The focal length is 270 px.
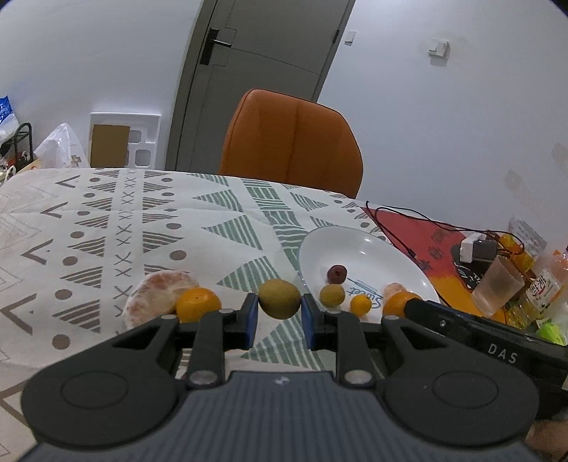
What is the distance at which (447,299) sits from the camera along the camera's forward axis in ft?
1.274

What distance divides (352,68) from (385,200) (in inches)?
32.85

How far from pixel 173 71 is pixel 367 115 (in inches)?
43.40

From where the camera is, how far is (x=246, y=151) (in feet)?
2.076

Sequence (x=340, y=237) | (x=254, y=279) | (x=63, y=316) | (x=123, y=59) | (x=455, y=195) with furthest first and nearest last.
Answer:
(x=123, y=59)
(x=455, y=195)
(x=340, y=237)
(x=254, y=279)
(x=63, y=316)

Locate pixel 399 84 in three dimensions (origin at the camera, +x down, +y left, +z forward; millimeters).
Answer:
(-705, -544, 981)

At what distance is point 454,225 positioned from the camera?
788mm

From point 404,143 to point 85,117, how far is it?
1.732m

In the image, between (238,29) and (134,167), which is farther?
(134,167)

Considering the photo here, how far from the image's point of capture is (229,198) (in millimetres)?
407

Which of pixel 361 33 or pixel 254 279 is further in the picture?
pixel 361 33

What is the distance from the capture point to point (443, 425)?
37 mm

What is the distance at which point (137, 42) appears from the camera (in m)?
1.003

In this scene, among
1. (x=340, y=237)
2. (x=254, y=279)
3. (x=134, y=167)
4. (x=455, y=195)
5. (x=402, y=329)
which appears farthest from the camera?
(x=134, y=167)

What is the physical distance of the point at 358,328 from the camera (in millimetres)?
87

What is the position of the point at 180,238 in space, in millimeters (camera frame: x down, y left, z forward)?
(2, 116, 290)

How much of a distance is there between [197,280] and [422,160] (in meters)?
0.992

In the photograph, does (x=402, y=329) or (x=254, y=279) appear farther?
(x=254, y=279)

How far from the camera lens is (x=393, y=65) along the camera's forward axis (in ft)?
3.257

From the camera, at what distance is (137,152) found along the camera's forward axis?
4.503 feet

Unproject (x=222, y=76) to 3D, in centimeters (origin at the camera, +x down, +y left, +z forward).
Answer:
(-94.3, 34.3, 131.5)

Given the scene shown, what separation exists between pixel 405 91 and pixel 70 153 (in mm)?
1717

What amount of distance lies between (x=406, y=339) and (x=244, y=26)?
1.665 m
